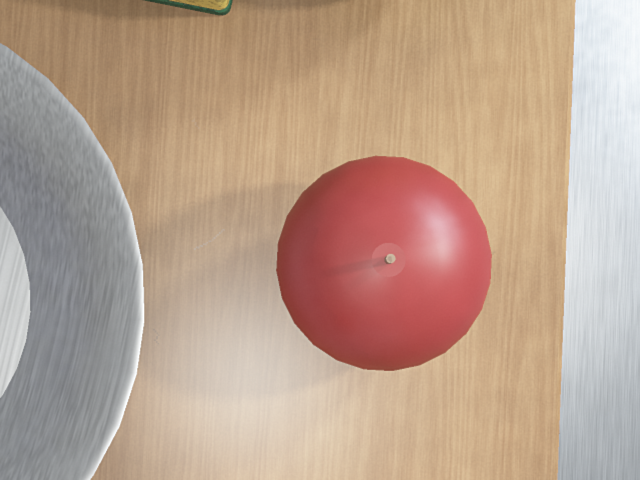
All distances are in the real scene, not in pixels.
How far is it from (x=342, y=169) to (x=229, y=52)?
7.5 cm

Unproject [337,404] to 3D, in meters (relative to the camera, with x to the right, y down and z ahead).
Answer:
(0.006, 0.056, 0.328)

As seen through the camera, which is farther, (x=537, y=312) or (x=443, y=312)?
(x=537, y=312)

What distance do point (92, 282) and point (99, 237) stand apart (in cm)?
1.5

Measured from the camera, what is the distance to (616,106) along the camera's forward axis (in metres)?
1.27

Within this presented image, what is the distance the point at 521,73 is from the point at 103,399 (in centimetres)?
18.0

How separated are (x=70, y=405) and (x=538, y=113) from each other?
0.19 meters

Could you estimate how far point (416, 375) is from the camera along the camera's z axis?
32.8 cm

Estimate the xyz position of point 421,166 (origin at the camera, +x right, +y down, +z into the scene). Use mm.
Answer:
(31, -22, 288)

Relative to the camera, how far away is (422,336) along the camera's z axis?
0.28m

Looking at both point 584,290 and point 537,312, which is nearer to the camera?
point 537,312

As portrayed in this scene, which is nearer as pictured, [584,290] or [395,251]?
[395,251]

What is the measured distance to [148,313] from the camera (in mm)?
331

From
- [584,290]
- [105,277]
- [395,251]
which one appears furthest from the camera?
[584,290]

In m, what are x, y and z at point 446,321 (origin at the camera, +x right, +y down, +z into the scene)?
(0.037, 0.024, 0.277)

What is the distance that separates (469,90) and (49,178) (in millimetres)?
147

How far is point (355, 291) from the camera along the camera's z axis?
27.0 cm

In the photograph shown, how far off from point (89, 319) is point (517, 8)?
0.596ft

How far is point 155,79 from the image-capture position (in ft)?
1.10

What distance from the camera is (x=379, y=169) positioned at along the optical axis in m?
0.28

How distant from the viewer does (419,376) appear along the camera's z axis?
0.33 meters

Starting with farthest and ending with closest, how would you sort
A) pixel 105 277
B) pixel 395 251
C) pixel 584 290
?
pixel 584 290, pixel 105 277, pixel 395 251

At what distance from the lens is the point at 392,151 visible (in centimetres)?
33.3
